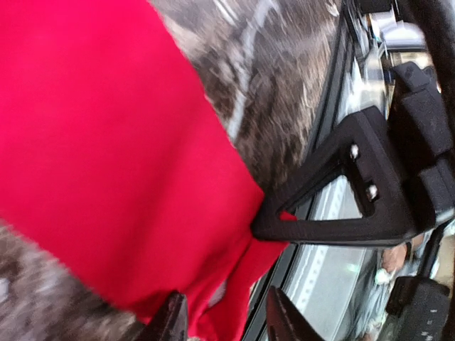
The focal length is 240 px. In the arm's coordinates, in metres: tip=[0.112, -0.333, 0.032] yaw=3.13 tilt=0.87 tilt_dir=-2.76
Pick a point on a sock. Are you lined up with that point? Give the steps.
Sock: at (106, 142)
Where the gripper would land if lowered vertically: (192, 280)
Offset right in the image ≈ -0.034 m
Offset up in the image ≈ 0.064 m
Image right, in the arm's axes = (cos(yaw), sin(yaw)) = (cos(3.13), sin(3.13)) = (-1.000, 0.012)
Image up, in the arm's axes = (-sin(yaw), cos(yaw)) = (-0.012, -1.000)
Move = offset right × image right + offset up × image up = -0.034 × (-1.000, 0.012) + 0.064 × (-0.012, -1.000) = (0.033, -0.064) m
New position = tip + move = (0.112, -0.333) + (0.033, -0.064) = (0.145, -0.397) m
Length of the move = √(0.033² + (-0.064)²) = 0.072 m
Lined up (within 0.02 m)? 0.072 ≥ 0.02, so no
